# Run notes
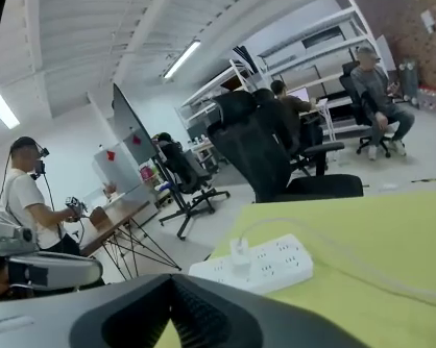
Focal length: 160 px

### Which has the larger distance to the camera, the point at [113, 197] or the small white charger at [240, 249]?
The point at [113, 197].

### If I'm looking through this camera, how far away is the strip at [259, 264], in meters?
0.25 m.

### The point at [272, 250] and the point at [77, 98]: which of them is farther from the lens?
The point at [77, 98].

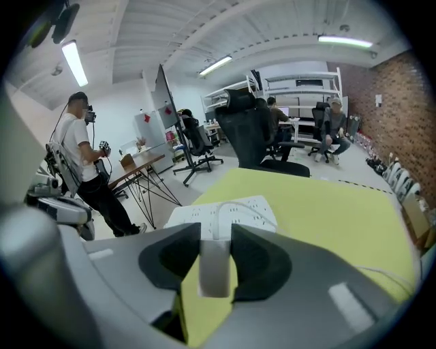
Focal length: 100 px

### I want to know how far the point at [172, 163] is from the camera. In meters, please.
2.66 m.

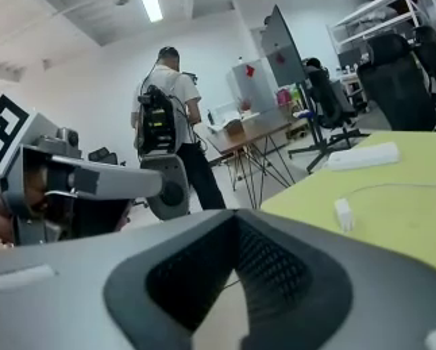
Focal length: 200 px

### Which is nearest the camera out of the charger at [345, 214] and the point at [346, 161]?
The charger at [345, 214].

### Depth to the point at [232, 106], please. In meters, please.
2.51 m.

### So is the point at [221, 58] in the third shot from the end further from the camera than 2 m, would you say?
Yep.

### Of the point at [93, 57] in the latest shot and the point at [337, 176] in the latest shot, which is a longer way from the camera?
The point at [93, 57] in the latest shot.

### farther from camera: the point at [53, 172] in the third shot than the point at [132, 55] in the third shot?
Nope.

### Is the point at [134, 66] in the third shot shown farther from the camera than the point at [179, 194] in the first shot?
Yep.

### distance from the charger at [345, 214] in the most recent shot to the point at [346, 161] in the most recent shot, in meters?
0.27 m.

